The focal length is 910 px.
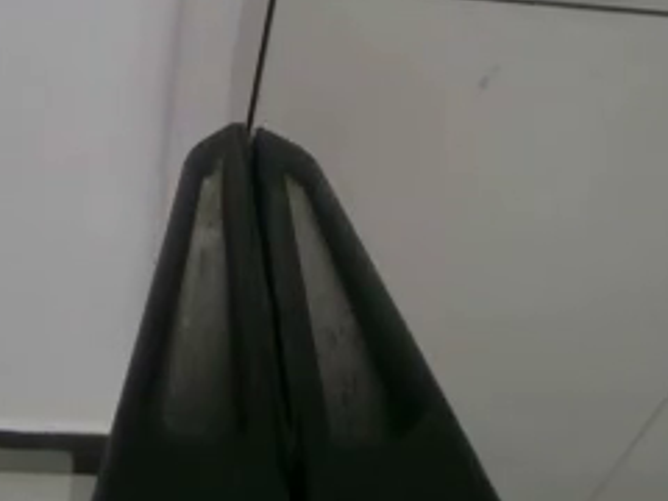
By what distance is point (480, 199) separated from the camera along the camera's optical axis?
0.421m

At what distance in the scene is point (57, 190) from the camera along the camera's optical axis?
749 mm

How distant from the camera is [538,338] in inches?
19.75

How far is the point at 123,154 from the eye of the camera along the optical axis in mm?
733

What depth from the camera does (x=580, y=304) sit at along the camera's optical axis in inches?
19.22

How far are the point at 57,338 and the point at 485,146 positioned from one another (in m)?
0.602

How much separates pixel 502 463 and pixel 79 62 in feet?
1.357

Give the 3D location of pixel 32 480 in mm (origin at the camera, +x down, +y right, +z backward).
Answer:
(263, -346, -997)

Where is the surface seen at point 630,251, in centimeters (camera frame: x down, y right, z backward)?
(0.0, 13.9, -46.5)

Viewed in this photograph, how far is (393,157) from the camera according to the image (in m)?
0.394

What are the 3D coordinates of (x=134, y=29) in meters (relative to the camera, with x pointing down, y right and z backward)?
(-0.168, -0.152, -0.660)

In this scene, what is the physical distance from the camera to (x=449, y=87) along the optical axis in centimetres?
37.4

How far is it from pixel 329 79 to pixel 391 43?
0.027 m

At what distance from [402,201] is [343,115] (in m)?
0.059

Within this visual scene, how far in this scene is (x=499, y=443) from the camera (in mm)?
571

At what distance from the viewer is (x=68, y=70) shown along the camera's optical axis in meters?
0.673
